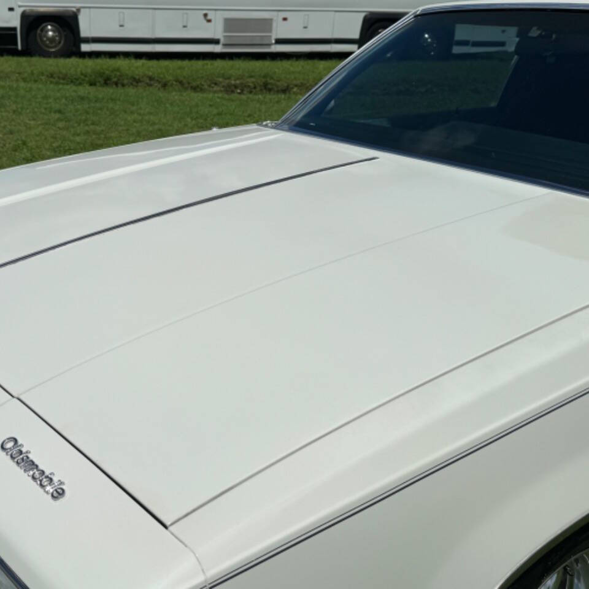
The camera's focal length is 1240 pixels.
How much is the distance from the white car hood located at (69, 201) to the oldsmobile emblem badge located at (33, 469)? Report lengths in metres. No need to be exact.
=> It comes to 0.82 metres.
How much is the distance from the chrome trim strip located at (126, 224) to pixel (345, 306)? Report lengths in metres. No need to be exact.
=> It comes to 0.50 metres.
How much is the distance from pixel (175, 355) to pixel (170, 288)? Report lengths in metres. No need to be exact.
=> It comes to 0.18 metres.
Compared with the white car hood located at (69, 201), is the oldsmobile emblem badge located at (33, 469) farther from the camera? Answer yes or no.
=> no
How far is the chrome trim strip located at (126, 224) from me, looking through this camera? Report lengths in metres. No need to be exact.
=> Estimated at 2.26 metres.
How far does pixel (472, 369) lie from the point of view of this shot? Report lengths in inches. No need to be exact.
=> Looks like 72 inches.
